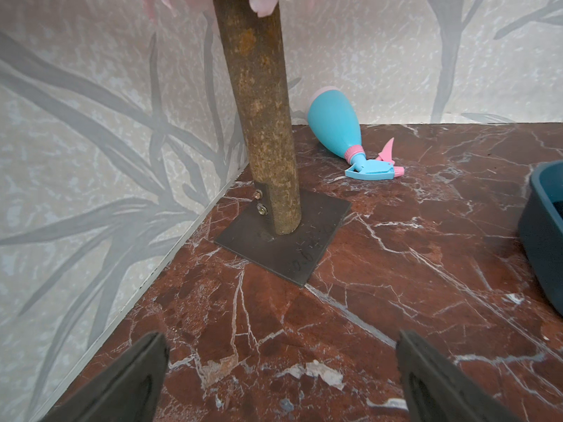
**Question:** So how much further back is the surface at (404, 48) than the surface at (430, 267), then? Tell me briefly.
**Answer:** About 19.8cm further away.

**Question:** Now find how far the surface at (58, 364) is from the surface at (430, 267). Tell me briefly.
**Answer:** Approximately 42.9cm.

**Question:** Tell me the distance from the camera to the surface at (366, 350). Tell me briefly.
**Answer:** Roughly 20.4cm.

**Question:** what depth is the surface at (42, 74) at
Tell me briefly.
**Answer:** I'd estimate 23.5cm.

**Question:** How far is the surface at (58, 364) from me, looking through this camera? Tell me briefly.
**Answer:** Looks like 27.0cm.

**Question:** Along the viewing direction, how far away is the surface at (320, 368)? Tell me briefly.
**Answer:** 20.0cm from the camera.

**Question:** Estimate the camera's range to the surface at (149, 99). Tell me briefly.
**Answer:** It's roughly 34.0cm from the lens.

**Question:** How long would a straight line from the surface at (404, 48) to the surface at (366, 350) be? Tell me briefly.
**Answer:** ~49.5cm

